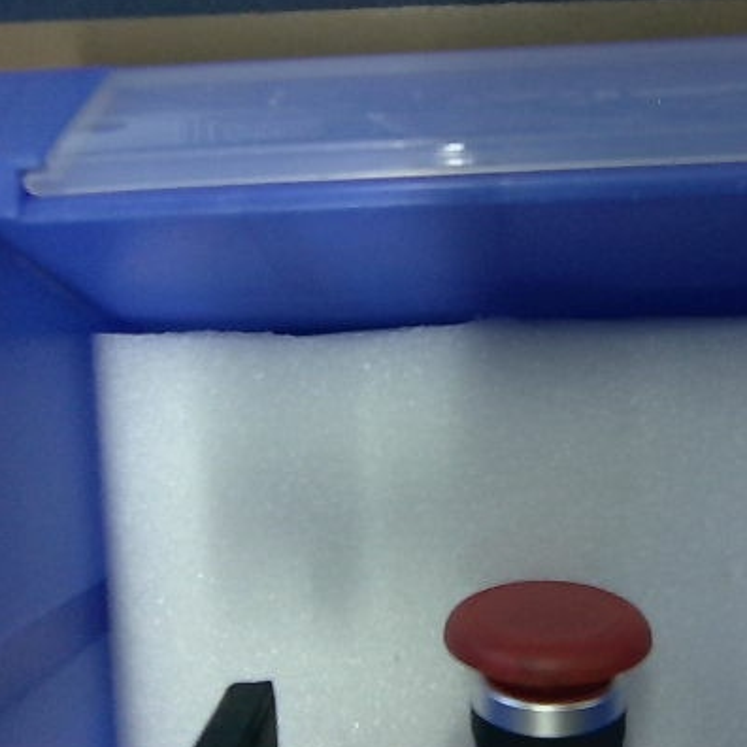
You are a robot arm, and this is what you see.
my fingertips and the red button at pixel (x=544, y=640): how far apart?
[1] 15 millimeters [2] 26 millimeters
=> 1
